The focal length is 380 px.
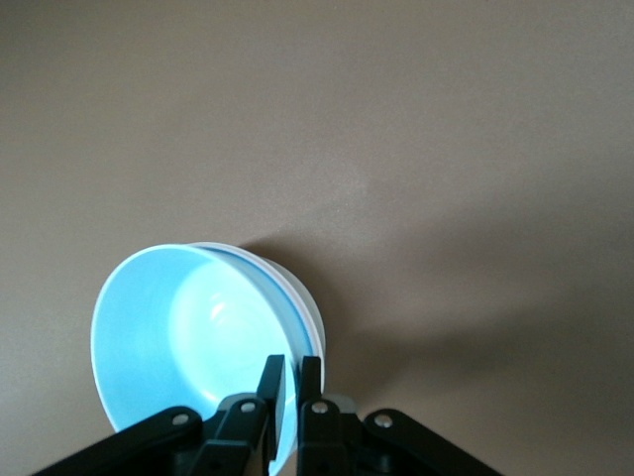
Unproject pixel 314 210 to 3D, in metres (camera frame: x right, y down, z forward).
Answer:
(-0.003, -0.017, 0.226)

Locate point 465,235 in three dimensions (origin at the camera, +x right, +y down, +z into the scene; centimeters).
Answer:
(7.8, -0.2, 20.4)

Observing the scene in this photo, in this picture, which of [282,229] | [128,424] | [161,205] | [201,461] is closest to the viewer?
[201,461]

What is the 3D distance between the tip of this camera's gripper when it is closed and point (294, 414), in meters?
0.02

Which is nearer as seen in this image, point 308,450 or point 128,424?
point 308,450

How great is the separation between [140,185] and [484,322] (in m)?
0.23

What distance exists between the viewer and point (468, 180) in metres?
0.20

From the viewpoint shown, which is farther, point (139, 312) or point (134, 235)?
point (134, 235)

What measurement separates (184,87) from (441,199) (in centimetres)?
17.5

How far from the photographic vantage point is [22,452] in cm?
29.1

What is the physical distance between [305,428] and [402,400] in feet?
0.41

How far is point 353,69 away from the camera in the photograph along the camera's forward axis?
0.711 feet

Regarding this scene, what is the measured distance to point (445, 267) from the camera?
0.680 feet

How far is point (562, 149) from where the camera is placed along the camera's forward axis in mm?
191

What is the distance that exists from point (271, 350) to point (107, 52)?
22.9 centimetres

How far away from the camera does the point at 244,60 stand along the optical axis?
234mm

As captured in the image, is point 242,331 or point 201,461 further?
point 242,331

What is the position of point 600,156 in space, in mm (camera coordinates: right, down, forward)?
(138, -41, 186)

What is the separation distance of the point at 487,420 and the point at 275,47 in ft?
0.80

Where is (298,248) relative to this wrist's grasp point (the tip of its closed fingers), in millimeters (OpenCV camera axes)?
(-2, -54, 65)

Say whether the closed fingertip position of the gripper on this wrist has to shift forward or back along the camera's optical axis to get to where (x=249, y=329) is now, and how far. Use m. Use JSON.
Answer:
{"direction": "forward", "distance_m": 0.050}

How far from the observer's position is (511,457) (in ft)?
0.66

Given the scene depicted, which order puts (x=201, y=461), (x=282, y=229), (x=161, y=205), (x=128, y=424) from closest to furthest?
(x=201, y=461) < (x=128, y=424) < (x=282, y=229) < (x=161, y=205)

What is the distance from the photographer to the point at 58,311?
278 mm

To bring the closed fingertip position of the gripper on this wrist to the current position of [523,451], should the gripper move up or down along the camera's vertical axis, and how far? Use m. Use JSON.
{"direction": "down", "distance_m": 0.052}

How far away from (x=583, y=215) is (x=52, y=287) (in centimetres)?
34.3

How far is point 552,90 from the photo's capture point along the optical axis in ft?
0.63
